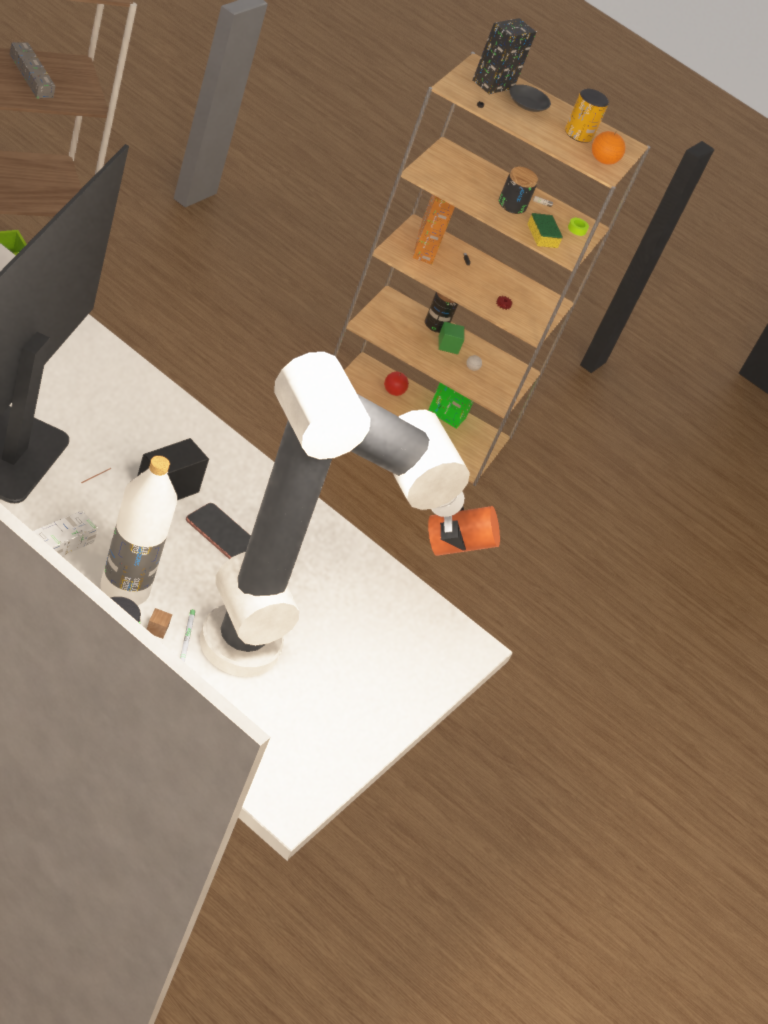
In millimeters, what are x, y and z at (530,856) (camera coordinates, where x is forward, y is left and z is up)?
(3746, -334, -786)

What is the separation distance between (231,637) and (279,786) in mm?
276

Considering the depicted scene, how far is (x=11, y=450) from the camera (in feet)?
9.728

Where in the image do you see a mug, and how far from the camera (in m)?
[471,529], 2.833 m

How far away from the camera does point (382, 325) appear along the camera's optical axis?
14.885ft

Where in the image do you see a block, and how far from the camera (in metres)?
(159, 623), 2.798 metres

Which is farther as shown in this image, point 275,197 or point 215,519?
point 275,197

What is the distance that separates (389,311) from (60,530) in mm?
1911

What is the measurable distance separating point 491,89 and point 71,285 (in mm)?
1512

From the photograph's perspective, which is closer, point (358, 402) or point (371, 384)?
point (358, 402)

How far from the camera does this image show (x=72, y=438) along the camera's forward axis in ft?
10.147

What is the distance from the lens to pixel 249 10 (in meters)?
4.686

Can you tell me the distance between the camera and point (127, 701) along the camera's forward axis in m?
2.159

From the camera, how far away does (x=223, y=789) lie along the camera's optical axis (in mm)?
2112

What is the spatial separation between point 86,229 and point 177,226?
7.182ft

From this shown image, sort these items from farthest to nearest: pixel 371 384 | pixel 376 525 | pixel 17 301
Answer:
pixel 371 384, pixel 376 525, pixel 17 301

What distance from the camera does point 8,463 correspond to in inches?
117.55

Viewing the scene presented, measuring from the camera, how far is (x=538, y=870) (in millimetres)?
3725

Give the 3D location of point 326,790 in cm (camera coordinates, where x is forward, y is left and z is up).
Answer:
(269.8, 9.4, -45.8)
